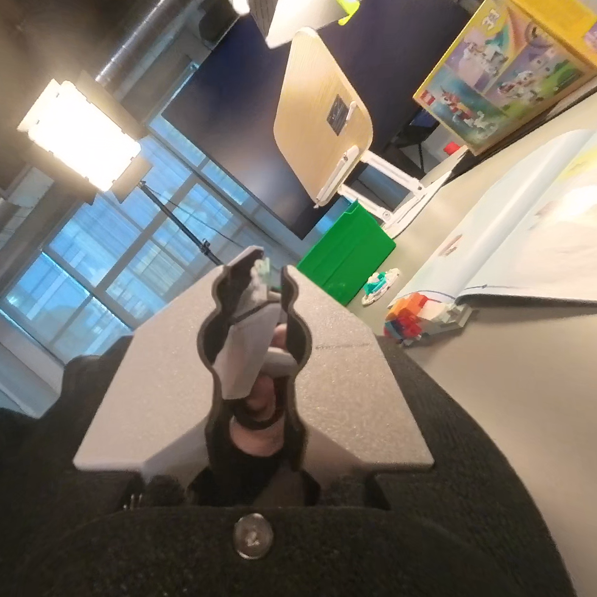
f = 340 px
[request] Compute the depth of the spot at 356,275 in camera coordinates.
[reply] 57.1 cm.
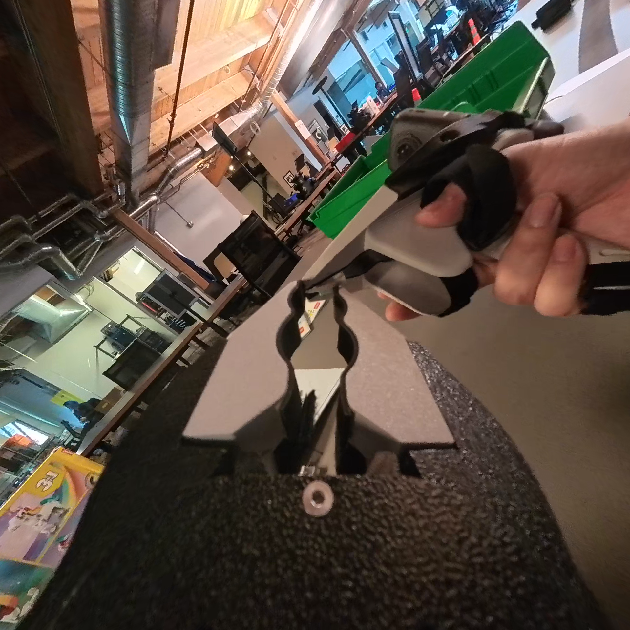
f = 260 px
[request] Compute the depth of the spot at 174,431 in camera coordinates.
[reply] 6.5 cm.
